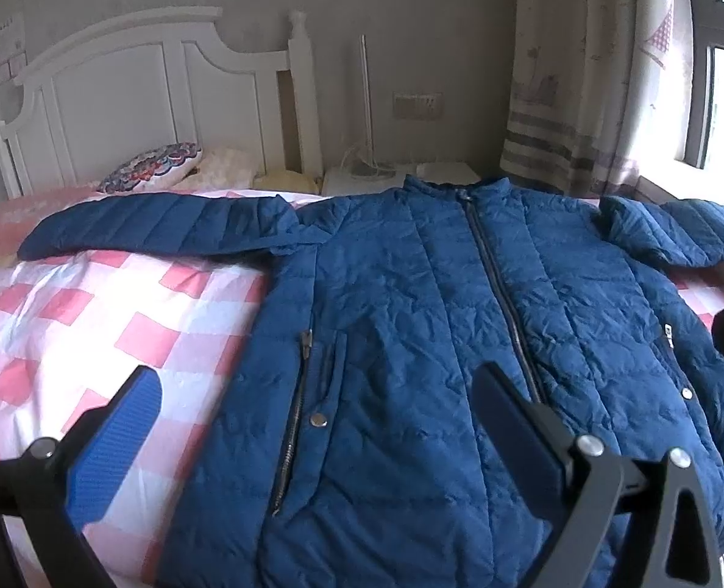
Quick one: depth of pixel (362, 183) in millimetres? 1150 millimeters.
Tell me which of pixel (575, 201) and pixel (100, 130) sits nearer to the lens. Pixel (575, 201).
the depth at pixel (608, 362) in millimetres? 292 millimeters.
